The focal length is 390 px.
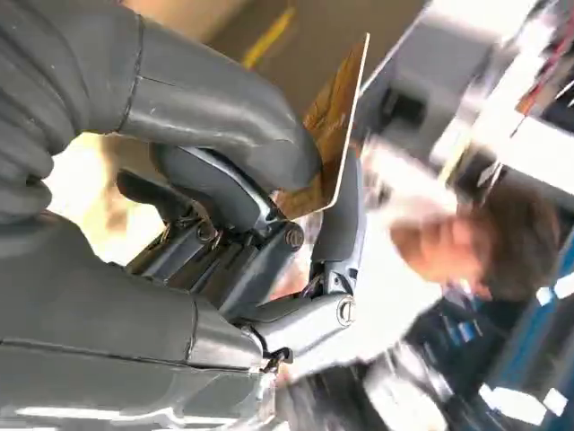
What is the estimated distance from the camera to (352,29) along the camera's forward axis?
1.098ft

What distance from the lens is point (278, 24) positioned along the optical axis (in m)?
0.394

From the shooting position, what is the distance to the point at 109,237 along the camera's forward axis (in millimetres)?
502

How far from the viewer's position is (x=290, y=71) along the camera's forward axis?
344mm

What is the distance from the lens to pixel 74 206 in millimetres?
440

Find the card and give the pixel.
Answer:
(330, 135)
